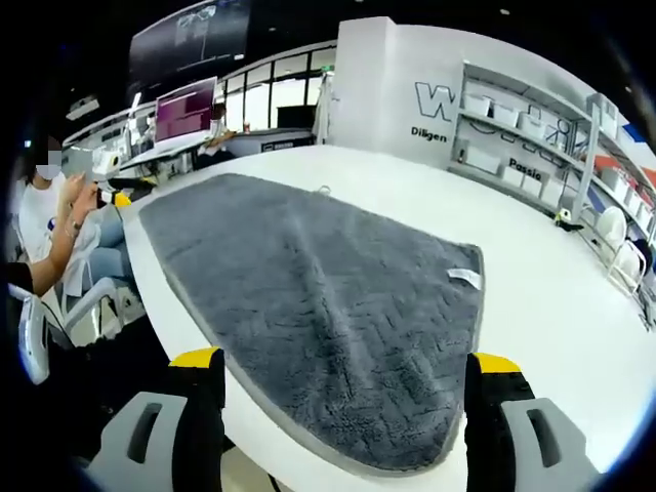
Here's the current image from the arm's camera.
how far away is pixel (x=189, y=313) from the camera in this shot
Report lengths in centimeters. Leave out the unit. 18.1
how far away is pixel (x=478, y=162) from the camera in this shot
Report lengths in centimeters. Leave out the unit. 181.0
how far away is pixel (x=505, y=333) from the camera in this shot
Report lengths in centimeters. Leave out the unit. 18.6
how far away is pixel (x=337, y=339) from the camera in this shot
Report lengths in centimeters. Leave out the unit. 17.4
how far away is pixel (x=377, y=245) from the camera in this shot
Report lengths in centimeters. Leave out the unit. 29.8
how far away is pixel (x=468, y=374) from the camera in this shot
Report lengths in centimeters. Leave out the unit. 8.5
